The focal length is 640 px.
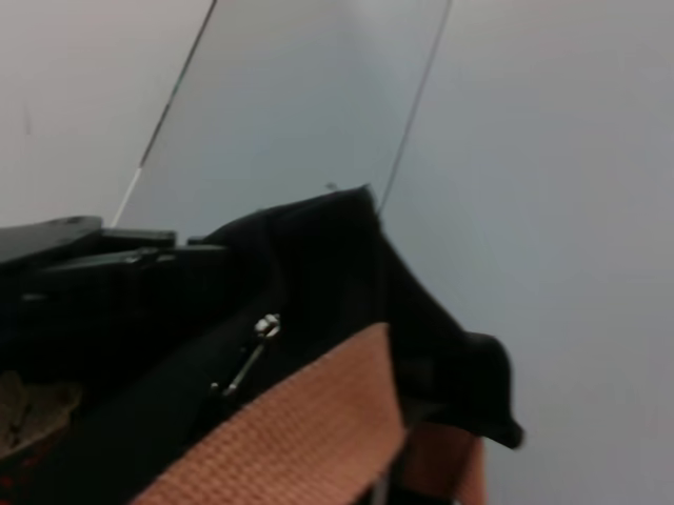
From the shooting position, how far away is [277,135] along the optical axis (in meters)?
0.782

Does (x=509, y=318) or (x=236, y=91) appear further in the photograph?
(x=236, y=91)

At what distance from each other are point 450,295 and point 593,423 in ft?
0.542

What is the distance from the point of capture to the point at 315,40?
32.01 inches

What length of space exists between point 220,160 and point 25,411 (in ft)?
2.101

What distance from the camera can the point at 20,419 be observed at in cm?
19.3

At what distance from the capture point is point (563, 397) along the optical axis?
528 millimetres

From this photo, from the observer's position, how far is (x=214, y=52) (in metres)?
0.883

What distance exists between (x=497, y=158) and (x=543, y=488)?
1.023 ft

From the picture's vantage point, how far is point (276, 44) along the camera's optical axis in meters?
0.839

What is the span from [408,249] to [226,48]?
42.4 centimetres

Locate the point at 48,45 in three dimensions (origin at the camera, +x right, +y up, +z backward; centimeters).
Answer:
(-35.5, 25.1, -77.4)

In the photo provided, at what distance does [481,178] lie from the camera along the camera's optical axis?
0.640 metres

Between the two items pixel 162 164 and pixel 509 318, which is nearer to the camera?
pixel 509 318

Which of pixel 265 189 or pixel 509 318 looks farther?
pixel 265 189

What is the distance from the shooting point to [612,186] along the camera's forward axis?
1.911 feet

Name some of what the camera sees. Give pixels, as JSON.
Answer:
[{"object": "zipper", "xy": [268, 326]}]

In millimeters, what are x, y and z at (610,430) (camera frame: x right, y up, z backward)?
(209, -139, -505)
